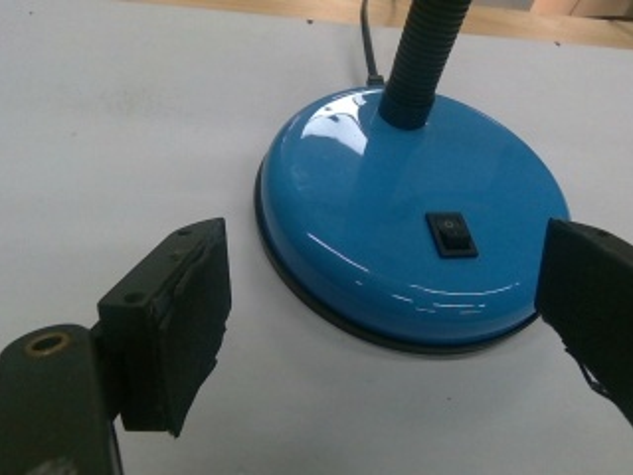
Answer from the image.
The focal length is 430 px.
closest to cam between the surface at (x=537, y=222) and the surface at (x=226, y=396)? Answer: the surface at (x=226, y=396)
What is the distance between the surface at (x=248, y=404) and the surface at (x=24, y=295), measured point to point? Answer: 8.8 cm
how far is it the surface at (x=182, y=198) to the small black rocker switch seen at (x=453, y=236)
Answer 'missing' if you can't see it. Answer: 11.5 cm
